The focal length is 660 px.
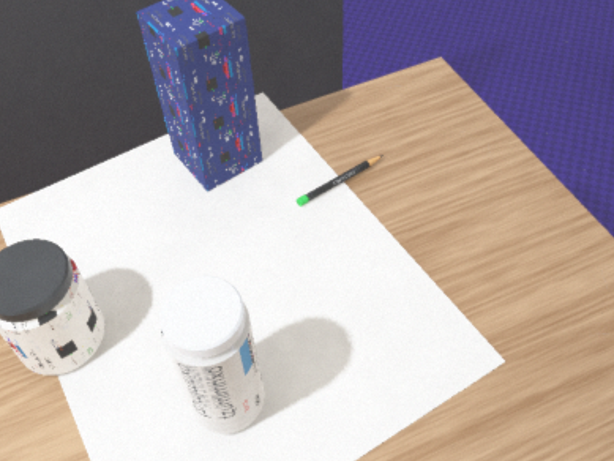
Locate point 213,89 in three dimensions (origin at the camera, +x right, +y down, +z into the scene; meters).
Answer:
(-0.089, -0.135, 0.624)

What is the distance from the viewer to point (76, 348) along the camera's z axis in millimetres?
575

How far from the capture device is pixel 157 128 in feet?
3.72

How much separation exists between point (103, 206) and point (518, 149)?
0.46 meters

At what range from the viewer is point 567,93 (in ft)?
7.01

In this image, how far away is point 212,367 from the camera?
45.9 cm

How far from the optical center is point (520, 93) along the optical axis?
2145 mm

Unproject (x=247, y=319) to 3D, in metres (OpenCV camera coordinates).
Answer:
(-0.043, 0.062, 0.474)

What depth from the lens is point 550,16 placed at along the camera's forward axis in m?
2.38

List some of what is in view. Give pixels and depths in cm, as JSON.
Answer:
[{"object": "box", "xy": [204, 82], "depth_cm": 61.1}, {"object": "jar", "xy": [41, 307], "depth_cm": 51.8}]

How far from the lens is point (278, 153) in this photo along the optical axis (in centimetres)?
75.1

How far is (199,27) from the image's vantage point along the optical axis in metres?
0.58
